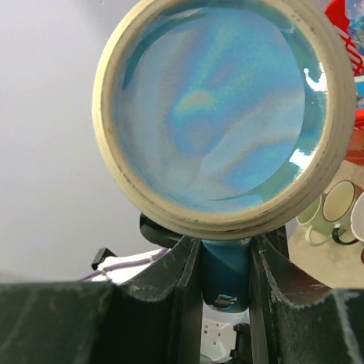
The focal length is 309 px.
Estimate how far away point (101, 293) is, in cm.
3.4
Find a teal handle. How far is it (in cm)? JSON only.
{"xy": [224, 274], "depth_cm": 10.2}
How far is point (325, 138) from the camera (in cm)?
8.4
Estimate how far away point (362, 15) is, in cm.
49.8
